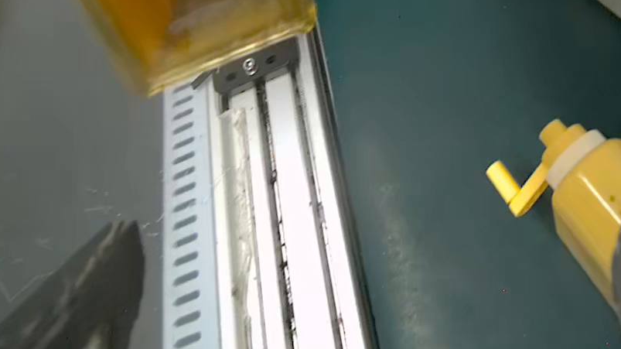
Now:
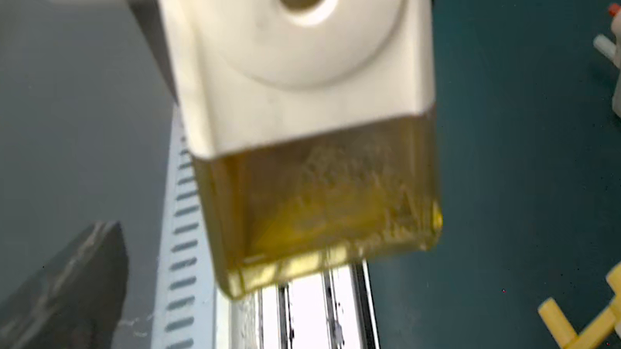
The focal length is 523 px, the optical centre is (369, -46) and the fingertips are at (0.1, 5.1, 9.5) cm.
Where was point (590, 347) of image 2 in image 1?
[530, 198]
